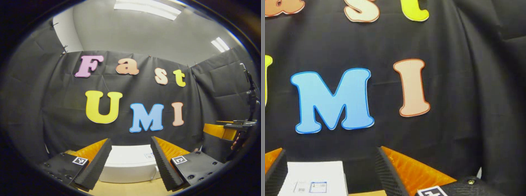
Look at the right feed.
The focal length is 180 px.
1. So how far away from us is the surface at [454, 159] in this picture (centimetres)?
94.7 centimetres
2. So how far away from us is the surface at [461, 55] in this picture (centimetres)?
92.4 centimetres
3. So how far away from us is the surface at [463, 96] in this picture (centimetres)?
92.1 centimetres
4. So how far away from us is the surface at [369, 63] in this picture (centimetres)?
80.4 centimetres
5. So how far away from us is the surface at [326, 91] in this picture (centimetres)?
72.0 centimetres
